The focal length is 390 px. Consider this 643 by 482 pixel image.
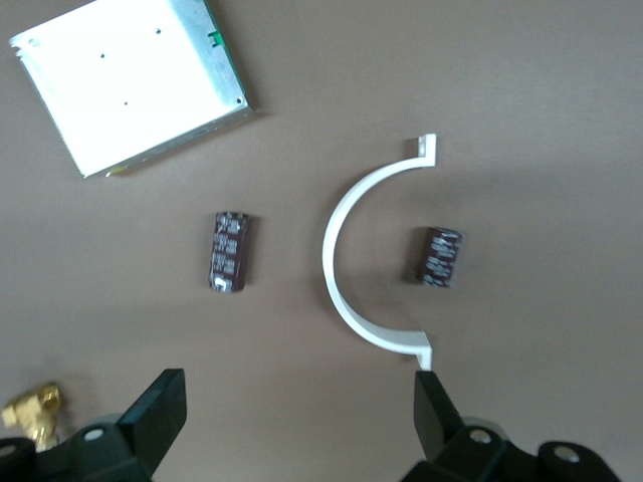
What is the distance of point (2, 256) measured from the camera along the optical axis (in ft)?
1.058

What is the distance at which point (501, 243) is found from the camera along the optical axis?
34.6 centimetres

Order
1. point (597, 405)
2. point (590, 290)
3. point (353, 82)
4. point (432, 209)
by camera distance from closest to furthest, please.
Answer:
1. point (353, 82)
2. point (432, 209)
3. point (590, 290)
4. point (597, 405)

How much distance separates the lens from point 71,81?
265 mm

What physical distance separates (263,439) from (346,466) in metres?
0.087

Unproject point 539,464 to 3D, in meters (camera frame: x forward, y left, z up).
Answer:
(0.098, -0.054, -0.056)

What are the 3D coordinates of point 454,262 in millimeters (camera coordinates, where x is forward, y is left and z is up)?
(318, -106, -14)

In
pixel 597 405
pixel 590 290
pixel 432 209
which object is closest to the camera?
pixel 432 209

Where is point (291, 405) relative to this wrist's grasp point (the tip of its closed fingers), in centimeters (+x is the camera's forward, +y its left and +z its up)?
(20.2, 2.1, -8.9)

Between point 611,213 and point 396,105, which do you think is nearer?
point 396,105

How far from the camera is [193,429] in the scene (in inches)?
14.39

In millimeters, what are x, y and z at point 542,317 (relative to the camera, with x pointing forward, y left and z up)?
(363, -204, -68)

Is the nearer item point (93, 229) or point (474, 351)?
point (93, 229)

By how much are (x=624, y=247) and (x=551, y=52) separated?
7.35 inches

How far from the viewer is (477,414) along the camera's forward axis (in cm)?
38.0

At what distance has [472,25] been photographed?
0.308 m

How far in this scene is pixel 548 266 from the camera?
1.157ft

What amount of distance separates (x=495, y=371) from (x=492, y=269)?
0.334 feet

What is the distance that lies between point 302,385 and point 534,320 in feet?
0.740

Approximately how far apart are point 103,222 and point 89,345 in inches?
4.45

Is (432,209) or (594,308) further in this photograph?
(594,308)

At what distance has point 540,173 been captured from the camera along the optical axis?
33.5 cm

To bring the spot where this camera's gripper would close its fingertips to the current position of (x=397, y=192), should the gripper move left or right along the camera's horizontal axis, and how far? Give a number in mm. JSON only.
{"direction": "right", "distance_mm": 72}

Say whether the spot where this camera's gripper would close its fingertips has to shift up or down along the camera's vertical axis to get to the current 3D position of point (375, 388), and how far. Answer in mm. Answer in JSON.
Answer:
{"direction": "down", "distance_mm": 73}

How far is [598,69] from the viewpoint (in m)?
0.320

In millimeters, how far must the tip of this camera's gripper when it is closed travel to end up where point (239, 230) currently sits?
168

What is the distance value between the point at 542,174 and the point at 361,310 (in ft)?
0.648
